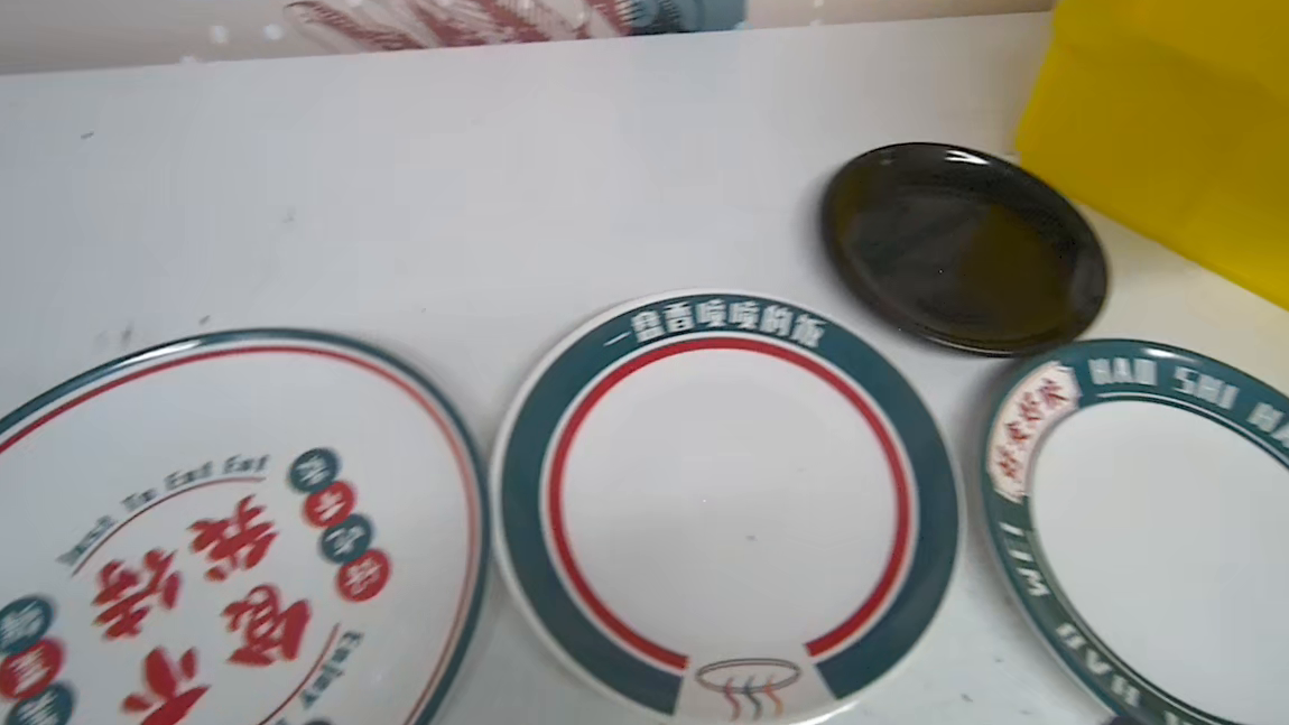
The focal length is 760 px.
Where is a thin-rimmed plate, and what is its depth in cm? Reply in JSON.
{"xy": [721, 463], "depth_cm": 31.8}
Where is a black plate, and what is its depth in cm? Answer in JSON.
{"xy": [960, 243], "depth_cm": 41.2}
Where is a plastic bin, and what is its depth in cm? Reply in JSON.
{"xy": [1214, 118], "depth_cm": 38.4}
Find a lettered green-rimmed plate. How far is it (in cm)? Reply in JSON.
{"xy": [1222, 566], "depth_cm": 30.5}
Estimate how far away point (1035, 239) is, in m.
0.41
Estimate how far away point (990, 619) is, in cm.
28.5
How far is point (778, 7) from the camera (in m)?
0.56
